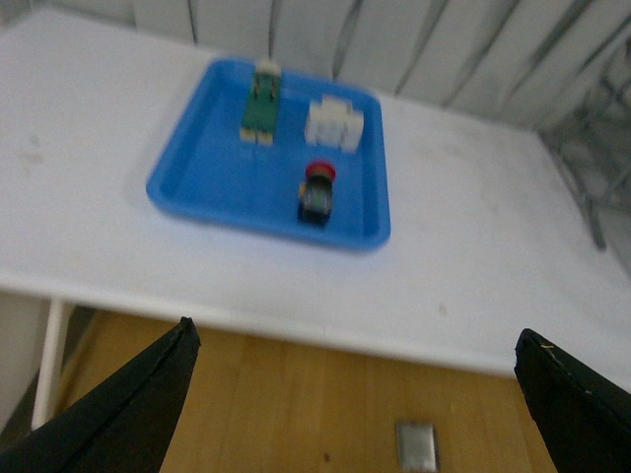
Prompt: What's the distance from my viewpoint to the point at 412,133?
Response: roughly 63.4 cm

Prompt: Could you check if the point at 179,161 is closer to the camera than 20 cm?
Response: nope

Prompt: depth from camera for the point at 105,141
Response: roughly 47.2 cm

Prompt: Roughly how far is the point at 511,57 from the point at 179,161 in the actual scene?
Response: roughly 52.2 cm

